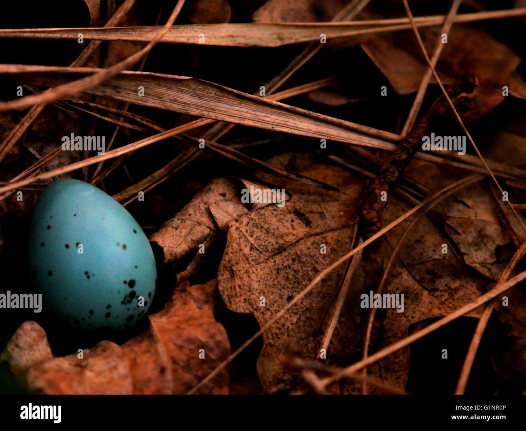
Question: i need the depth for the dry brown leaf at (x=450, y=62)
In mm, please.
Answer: about 112 millimeters

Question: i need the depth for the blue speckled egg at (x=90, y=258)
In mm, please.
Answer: about 85 millimeters

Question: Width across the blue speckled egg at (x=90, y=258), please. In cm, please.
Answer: about 1.9 centimeters

